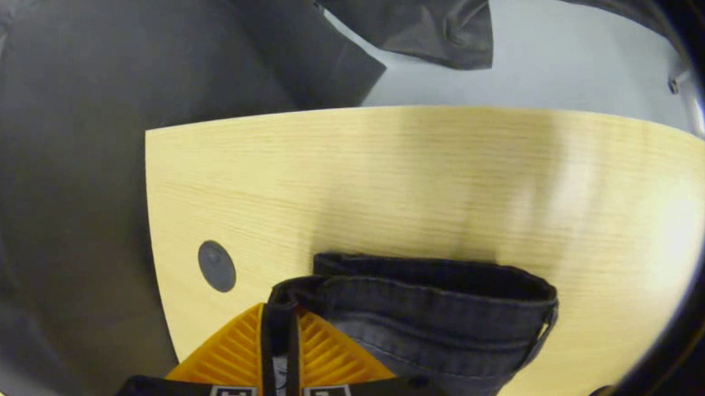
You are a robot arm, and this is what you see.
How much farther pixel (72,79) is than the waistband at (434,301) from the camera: 2.6 cm.
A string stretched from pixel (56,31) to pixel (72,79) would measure 7.5 cm.
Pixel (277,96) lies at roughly 43.0 cm from the camera.
